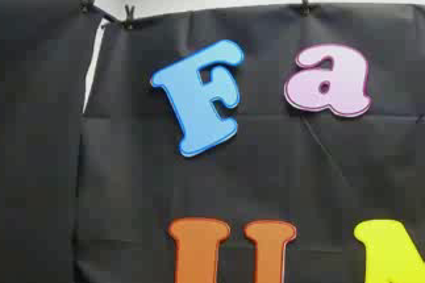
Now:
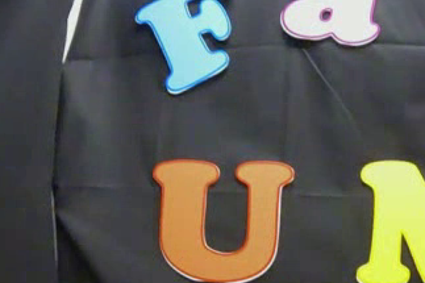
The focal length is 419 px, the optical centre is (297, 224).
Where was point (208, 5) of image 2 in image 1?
[218, 74]
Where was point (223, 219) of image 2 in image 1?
[233, 271]
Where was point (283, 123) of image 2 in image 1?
[286, 186]
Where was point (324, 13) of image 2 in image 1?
[322, 86]
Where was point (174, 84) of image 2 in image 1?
[187, 148]
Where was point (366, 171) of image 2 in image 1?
[359, 229]
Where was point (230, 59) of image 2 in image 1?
[239, 127]
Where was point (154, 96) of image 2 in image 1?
[168, 157]
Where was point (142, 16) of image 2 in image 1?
[157, 80]
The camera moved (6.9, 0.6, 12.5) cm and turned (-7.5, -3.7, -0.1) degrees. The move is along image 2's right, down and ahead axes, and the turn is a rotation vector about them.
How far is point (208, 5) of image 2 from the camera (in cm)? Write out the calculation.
Same point in image 1: (218, 74)
Lens distortion: too large to triangulate
Depth ≈ 89.0 cm
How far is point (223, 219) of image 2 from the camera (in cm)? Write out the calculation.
Same point in image 1: (233, 271)
Lens distortion: too large to triangulate
Depth ≈ 89.5 cm
